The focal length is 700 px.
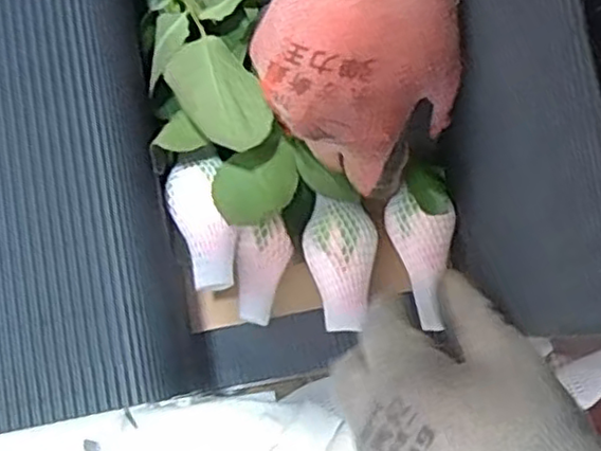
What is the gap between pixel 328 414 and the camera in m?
0.372

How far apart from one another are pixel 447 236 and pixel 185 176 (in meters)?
0.127

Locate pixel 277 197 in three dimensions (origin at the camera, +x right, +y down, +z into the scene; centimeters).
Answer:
(-1.0, -1.3, 32.0)

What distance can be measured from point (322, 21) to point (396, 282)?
0.145 m

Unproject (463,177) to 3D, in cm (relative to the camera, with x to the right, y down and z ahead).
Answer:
(7.5, -2.2, 31.9)

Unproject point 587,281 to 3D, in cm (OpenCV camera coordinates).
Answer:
(8.8, 1.7, 21.2)

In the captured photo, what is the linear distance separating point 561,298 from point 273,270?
5.77 inches

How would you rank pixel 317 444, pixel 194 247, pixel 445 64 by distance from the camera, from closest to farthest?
pixel 445 64 → pixel 194 247 → pixel 317 444

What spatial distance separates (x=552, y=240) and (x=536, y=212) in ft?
0.048

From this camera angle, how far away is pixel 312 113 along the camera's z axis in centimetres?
28.0

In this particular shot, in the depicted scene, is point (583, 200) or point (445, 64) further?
point (445, 64)

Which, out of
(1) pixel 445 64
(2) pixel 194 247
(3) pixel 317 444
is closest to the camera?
(1) pixel 445 64

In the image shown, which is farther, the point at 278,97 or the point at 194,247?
the point at 194,247

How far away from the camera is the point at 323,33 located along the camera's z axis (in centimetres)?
27.3

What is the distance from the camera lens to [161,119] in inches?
13.71

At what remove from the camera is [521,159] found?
255 mm

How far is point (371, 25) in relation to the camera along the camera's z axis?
0.264 metres

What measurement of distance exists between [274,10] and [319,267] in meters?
0.117

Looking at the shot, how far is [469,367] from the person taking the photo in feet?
0.848

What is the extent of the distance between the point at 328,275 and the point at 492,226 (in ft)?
0.263

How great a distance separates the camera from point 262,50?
29.9cm

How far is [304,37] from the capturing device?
0.915ft

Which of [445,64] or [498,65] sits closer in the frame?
[498,65]
